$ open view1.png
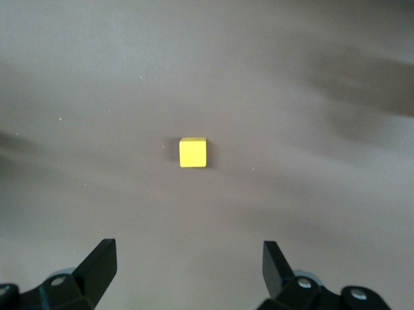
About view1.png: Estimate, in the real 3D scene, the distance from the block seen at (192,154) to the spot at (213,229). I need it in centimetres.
19.3
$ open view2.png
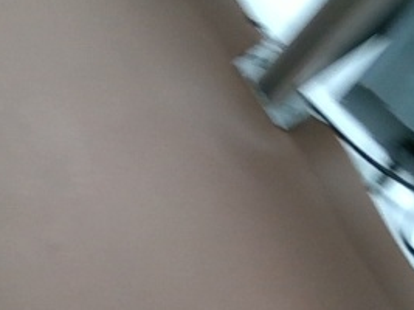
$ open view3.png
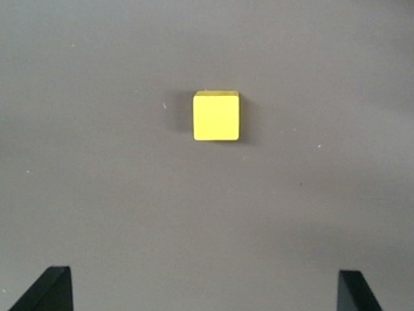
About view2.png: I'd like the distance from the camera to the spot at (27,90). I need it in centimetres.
58.2
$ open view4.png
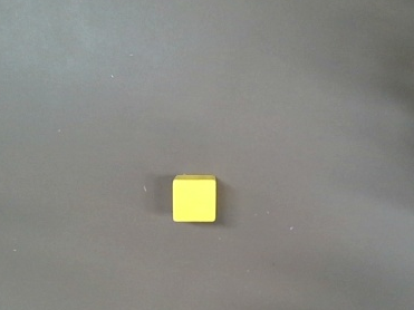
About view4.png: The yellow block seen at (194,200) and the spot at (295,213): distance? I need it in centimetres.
13.6
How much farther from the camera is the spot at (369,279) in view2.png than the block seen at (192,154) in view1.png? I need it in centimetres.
14.7
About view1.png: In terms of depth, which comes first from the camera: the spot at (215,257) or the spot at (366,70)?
spot at (366,70)
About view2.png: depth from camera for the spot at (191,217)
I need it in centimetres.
58.9
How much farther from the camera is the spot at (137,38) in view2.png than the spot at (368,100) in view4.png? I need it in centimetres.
9.2
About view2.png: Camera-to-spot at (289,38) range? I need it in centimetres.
55.4
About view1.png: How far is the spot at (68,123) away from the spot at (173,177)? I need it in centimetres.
24.2
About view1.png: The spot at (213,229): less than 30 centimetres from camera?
Nope
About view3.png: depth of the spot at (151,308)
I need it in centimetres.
62.0
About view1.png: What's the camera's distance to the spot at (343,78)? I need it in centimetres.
47.7
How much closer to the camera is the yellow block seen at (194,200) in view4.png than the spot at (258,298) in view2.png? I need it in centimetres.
8.7
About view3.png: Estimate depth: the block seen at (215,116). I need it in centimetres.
49.5
